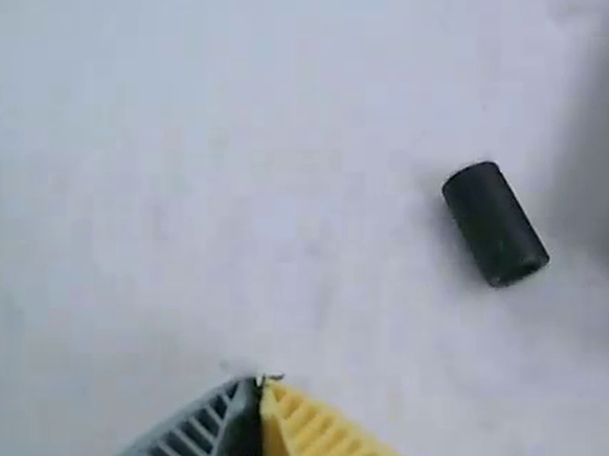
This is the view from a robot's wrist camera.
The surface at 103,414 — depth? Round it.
The surface at 103,414 lies at roughly 18 centimeters from the camera.

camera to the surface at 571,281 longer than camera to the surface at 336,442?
yes

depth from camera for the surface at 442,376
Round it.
Looking through the camera, the surface at 442,376 is about 19 centimeters away.

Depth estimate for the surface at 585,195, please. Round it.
The depth of the surface at 585,195 is 22 centimeters.

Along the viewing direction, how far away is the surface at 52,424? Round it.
The surface at 52,424 is at a depth of 18 centimeters.

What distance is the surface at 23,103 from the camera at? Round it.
The distance between the camera and the surface at 23,103 comes out to 22 centimeters.

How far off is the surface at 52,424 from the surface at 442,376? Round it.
A string stretched from the surface at 442,376 to the surface at 52,424 would measure 11 centimeters.

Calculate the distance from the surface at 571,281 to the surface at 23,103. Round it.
The surface at 23,103 lies at a distance from the surface at 571,281 of about 19 centimeters.

